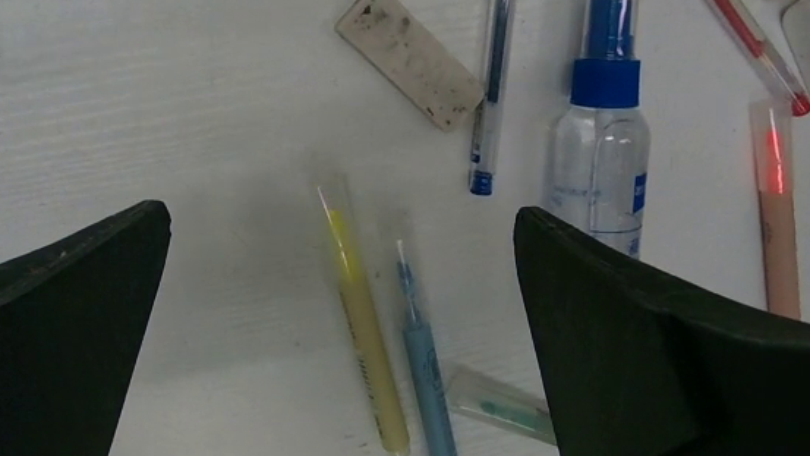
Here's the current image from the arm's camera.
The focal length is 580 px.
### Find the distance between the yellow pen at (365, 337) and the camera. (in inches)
8.6 in

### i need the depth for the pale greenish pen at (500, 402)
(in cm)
23.8 cm

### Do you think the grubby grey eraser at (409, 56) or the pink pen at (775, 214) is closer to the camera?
The grubby grey eraser

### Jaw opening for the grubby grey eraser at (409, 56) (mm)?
21 mm

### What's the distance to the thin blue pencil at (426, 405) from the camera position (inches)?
9.0 in

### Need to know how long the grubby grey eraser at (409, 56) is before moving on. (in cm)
5.5 cm

